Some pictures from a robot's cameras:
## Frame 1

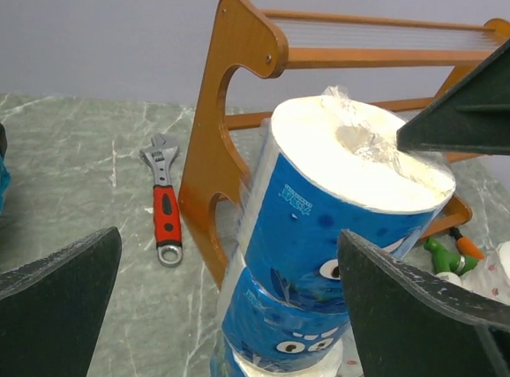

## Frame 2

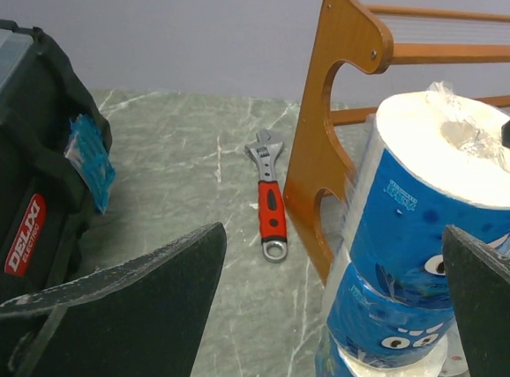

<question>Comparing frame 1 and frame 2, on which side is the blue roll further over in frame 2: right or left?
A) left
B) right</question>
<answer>B) right</answer>
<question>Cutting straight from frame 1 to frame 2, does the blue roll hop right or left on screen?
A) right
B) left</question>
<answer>A) right</answer>
